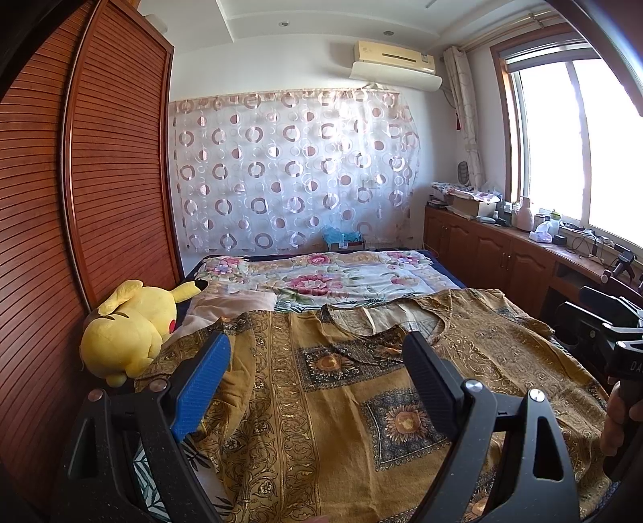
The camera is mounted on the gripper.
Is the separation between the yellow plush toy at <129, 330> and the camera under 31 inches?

Yes.

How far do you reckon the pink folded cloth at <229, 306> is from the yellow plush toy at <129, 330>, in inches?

13.5 inches.

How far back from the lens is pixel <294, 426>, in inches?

8.9 inches.

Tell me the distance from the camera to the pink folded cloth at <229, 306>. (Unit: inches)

16.3 inches.

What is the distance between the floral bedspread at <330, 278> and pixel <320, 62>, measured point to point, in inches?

74.8 inches.

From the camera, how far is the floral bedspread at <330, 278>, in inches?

49.5 inches.

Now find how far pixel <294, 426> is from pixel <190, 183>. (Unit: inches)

84.0 inches.

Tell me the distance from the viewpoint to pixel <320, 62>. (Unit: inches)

63.3 inches.

